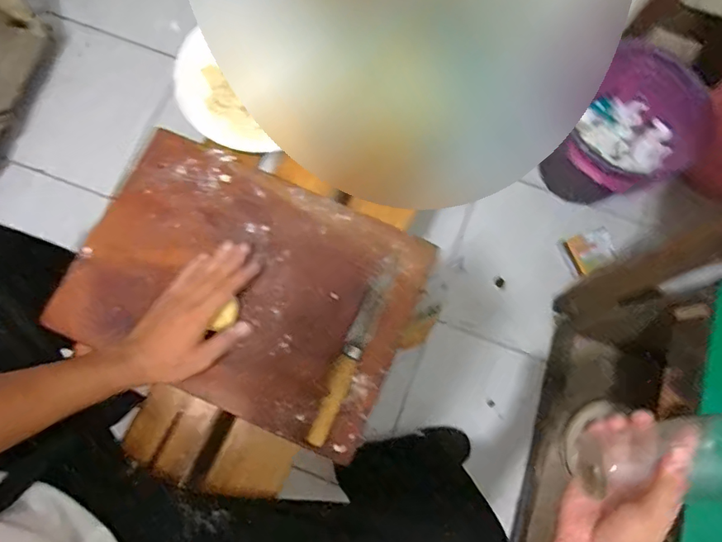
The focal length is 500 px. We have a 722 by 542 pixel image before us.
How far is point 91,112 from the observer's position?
5.287 feet

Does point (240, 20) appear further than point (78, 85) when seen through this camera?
No

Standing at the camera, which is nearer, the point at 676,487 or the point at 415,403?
the point at 676,487

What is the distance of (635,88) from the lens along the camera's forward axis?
107.4 centimetres

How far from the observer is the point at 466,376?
110.1 cm

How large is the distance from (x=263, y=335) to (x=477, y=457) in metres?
0.666

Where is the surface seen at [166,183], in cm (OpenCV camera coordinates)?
(-24.9, -11.3, 63.9)

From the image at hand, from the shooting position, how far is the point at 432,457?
3.126 feet

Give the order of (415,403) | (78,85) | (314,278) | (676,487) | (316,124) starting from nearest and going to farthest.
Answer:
(676,487) < (314,278) < (316,124) < (415,403) < (78,85)

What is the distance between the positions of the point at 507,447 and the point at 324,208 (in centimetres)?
70.1

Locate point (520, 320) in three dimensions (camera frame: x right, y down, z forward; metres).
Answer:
(0.360, 0.113, 1.126)

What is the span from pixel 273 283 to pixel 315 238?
0.078m

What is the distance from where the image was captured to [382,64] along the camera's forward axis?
716mm

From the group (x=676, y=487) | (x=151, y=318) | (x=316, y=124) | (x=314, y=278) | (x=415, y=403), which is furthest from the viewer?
(x=415, y=403)

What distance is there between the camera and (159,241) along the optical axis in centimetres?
62.5

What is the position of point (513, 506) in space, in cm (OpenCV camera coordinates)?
(30.4, 46.9, 99.6)

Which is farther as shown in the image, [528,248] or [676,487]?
[528,248]

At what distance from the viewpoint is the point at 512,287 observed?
1.153m

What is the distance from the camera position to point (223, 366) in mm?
580

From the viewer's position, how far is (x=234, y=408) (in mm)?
564

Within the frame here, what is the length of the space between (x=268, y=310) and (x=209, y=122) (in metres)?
0.260

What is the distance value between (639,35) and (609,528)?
3.385 ft

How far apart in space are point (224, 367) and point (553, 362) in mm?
777
